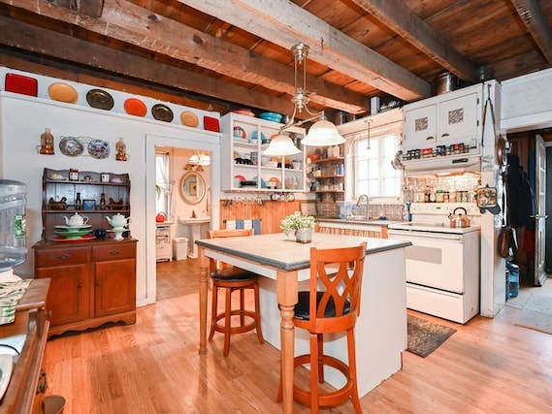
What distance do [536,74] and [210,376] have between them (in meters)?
4.06

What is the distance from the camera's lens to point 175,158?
6.10 m

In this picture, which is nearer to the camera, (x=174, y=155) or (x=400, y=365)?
(x=400, y=365)

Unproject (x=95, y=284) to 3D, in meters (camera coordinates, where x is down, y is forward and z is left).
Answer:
(0.72, 2.72, 1.68)

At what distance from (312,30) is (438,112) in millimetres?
1919

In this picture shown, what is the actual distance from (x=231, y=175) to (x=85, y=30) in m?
2.07

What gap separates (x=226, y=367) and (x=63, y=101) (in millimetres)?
3025

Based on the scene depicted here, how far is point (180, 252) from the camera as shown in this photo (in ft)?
19.4

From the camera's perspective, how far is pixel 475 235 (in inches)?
120

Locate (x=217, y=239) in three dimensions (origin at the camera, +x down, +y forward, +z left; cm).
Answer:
(27, 237, 47)

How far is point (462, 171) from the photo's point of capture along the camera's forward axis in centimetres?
323

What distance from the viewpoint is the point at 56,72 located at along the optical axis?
3120 mm

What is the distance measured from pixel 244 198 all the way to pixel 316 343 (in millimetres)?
3071

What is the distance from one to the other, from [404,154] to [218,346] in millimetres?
3031

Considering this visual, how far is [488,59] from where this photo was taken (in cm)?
321

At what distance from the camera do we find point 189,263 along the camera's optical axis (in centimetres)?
563

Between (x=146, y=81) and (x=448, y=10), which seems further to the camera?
(x=146, y=81)

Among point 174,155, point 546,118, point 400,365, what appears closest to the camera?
point 400,365

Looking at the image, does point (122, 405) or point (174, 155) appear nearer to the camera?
point (122, 405)

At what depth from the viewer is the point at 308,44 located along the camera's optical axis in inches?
93.1

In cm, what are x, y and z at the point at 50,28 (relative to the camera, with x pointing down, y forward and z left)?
(-159, 261, 201)

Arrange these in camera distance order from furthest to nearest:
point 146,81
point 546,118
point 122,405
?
point 146,81 → point 546,118 → point 122,405

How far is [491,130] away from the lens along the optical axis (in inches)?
118
